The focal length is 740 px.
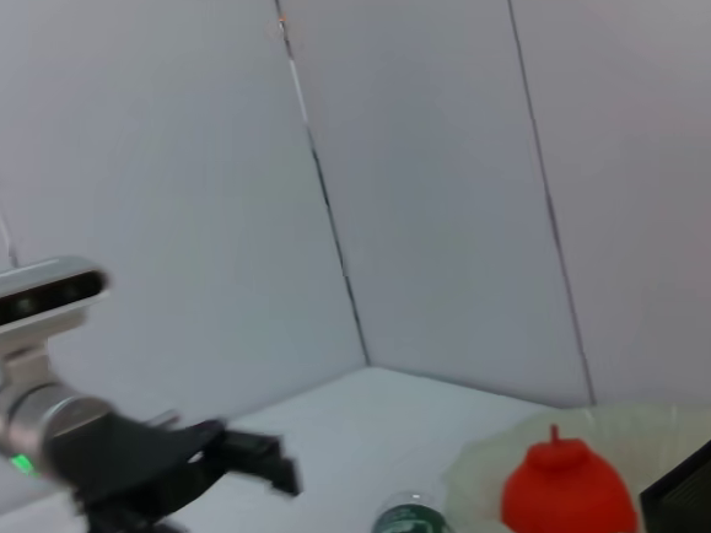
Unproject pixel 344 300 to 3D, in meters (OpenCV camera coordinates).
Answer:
(-0.016, 0.048, 1.044)

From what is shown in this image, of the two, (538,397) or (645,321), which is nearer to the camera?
(645,321)

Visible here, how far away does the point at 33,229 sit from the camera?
0.860m

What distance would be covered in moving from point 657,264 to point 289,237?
50.9 cm

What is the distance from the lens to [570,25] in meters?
0.621

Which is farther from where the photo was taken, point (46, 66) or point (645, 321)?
point (46, 66)

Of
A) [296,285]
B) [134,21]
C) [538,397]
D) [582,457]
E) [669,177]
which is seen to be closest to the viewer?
[582,457]

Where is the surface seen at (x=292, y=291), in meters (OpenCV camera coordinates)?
(-0.085, 0.034, 1.007)

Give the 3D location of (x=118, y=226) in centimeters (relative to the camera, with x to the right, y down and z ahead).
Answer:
(-28.6, -4.8, 90.0)

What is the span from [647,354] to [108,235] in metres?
0.612

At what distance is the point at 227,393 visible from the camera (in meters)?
0.974

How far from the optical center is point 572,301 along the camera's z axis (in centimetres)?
71.1

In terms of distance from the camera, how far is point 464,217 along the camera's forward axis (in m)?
0.803

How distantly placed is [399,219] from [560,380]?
271mm

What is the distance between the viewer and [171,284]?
93.2 cm

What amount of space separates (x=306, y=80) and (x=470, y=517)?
0.646 metres

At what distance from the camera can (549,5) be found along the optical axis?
631mm

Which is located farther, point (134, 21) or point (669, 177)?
point (134, 21)

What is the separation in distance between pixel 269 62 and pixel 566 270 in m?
0.492

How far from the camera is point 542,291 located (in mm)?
742

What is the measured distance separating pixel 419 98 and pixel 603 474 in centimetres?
45.5

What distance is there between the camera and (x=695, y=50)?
54.1cm

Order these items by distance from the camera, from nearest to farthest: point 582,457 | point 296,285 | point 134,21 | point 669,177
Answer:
point 582,457 → point 669,177 → point 134,21 → point 296,285
